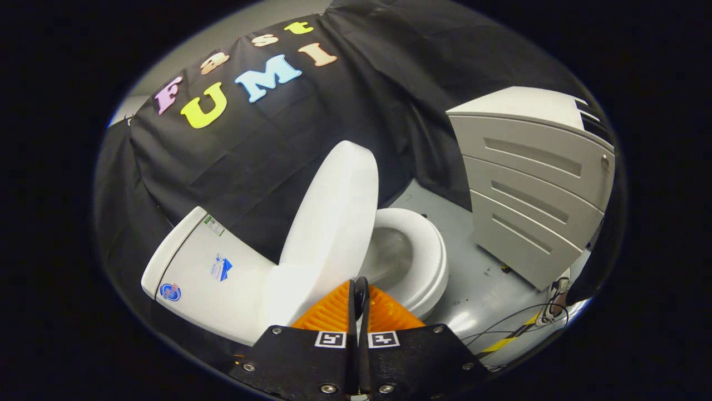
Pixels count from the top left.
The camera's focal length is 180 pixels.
**Question:** Tell me the distance from the viewpoint to the grey floor near (478, 278). [m]
**Answer:** 0.535 metres

**Question:** how far past the spot at pixel (394, 326) is the spot at pixel (364, 133), depth-wise
[m]
**Answer:** 1.006 metres

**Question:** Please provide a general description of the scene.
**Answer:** A white toilet with its lid raised stands before a black fabric backdrop, on which colourful letters spell "Fast UMI". A pale cabinet is on the right, and a gripper with orange fingers is visible at the bottom of the view.

**Question:** I'm wondering how far the grey floor near (478, 278) is from the spot at pixel (268, 250). [m]
**Answer:** 1.247 metres

**Question:** The spot at pixel (481, 220) and the spot at pixel (268, 250): which of them is farther from the lens?
**Answer:** The spot at pixel (268, 250)

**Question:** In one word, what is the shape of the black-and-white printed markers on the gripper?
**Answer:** Square

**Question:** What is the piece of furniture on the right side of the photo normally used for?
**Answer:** It is normally used for storing items in its drawers.

